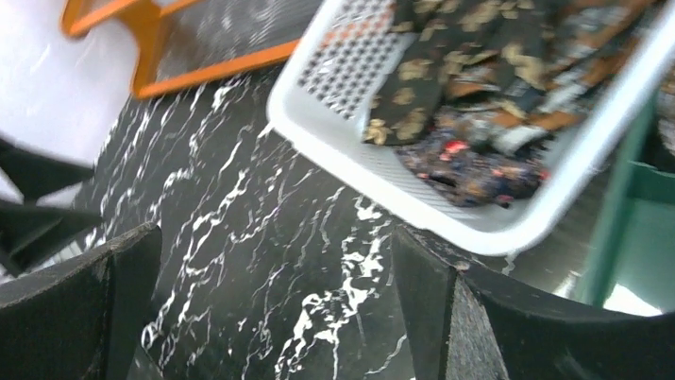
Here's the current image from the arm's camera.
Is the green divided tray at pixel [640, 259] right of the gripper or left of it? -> right
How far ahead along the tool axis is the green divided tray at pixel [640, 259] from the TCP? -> 55 millimeters
